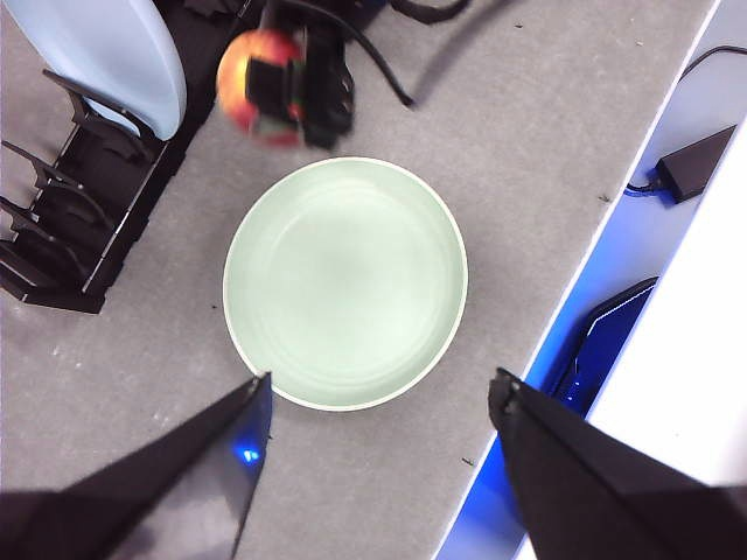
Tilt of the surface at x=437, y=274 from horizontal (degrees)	14
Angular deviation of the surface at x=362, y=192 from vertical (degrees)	70
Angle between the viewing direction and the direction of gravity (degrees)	18
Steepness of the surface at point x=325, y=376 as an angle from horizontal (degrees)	18
